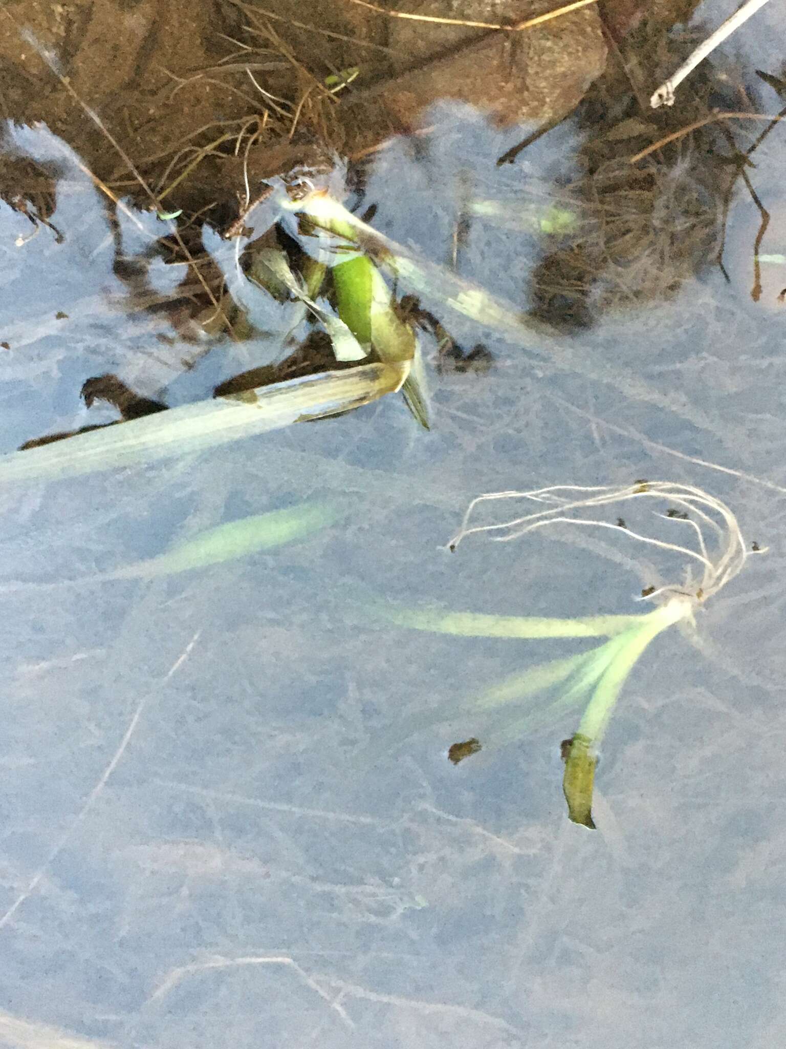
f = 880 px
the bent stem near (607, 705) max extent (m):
0.076
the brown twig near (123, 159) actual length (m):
0.112
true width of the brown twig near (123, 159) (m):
0.002
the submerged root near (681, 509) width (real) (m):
0.036
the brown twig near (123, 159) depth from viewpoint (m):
0.270
